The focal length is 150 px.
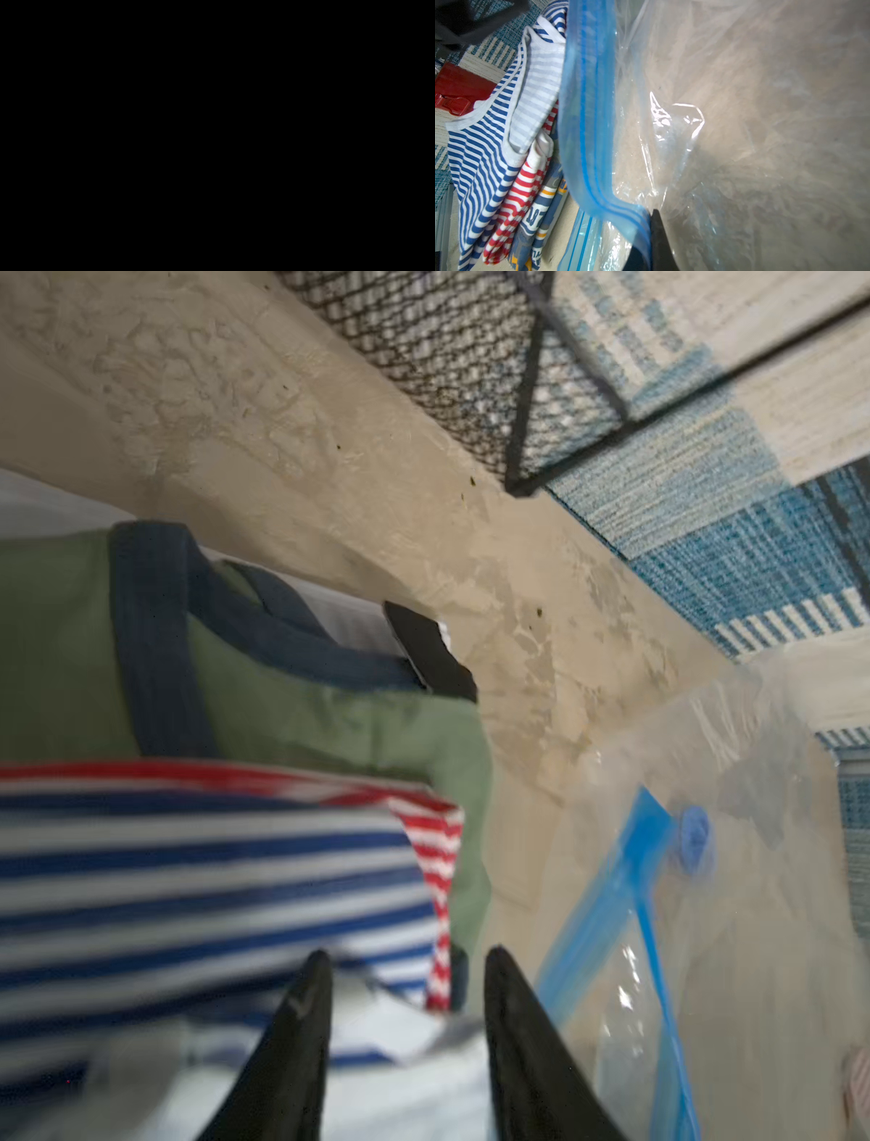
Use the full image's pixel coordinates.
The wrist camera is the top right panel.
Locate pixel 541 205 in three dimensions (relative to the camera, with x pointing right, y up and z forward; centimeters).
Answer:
(-11.2, -6.9, 15.7)

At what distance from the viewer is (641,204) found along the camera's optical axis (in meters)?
0.125

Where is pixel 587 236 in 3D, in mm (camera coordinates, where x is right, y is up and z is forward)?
(-59, -90, 143)

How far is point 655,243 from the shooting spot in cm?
6.9

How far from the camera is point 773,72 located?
10.1cm

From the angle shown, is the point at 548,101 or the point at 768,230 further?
the point at 548,101

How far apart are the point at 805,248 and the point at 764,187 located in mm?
28

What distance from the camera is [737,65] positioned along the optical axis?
113 millimetres

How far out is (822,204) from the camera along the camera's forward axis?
74mm

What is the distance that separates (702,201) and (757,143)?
1.92 inches

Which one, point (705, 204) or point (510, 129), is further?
point (510, 129)

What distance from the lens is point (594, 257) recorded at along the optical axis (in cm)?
13.3

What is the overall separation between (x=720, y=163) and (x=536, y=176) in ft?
0.559

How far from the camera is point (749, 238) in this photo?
0.277 feet

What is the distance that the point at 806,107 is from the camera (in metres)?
0.087

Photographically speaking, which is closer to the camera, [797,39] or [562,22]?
[797,39]

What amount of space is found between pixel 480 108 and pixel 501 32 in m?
0.336
